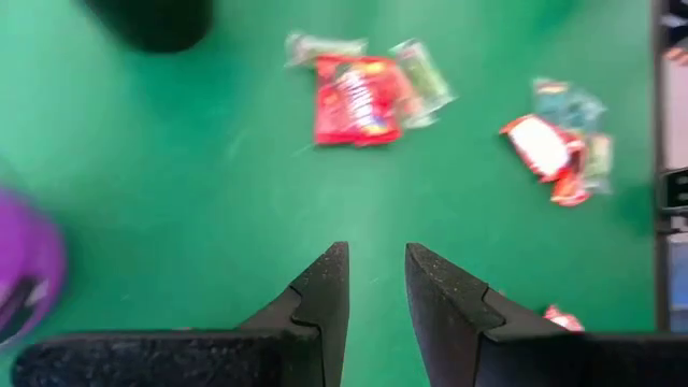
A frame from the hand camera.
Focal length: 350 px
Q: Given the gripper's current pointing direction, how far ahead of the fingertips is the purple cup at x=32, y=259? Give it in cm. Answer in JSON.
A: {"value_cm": 8.5}
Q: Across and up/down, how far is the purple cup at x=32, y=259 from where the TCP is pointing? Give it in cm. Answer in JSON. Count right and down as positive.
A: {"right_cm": -20.0, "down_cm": 5.1}
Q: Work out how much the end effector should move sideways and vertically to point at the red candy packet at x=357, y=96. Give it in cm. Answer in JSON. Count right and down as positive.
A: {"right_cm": -0.1, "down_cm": -3.3}
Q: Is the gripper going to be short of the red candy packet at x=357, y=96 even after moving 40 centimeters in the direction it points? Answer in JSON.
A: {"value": false}
